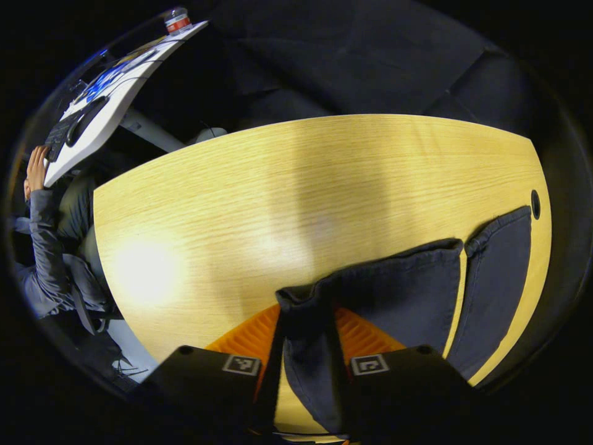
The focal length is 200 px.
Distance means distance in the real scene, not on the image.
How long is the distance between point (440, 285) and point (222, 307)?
0.191m

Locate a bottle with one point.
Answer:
[177, 20]

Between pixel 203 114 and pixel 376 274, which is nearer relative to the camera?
pixel 376 274

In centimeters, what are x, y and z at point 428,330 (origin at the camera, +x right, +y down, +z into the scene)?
(12.4, 11.7, 13.0)

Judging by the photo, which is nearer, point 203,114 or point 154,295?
point 154,295

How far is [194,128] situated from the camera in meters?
0.789

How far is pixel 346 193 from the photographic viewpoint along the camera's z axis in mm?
136

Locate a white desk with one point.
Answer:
(108, 93)

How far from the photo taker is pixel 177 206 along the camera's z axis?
141mm

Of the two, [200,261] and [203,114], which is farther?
[203,114]

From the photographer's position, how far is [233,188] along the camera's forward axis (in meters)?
0.139

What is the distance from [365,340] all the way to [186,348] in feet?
0.291

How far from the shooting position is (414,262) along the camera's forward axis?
5.22 inches

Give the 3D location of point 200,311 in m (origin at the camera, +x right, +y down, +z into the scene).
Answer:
(-0.087, 0.088, 0.144)

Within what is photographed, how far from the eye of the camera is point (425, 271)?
0.437 ft

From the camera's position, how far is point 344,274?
13.4 centimetres

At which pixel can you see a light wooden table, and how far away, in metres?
(213, 204), 0.140 metres

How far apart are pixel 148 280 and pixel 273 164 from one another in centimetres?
16.9

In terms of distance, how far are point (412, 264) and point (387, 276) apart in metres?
0.024

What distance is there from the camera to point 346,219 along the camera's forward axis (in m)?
0.138
